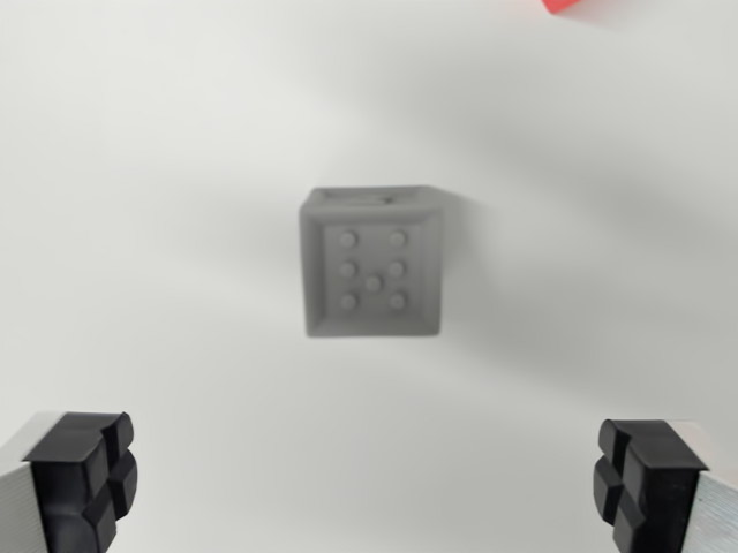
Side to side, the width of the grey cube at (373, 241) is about 0.054 meters.
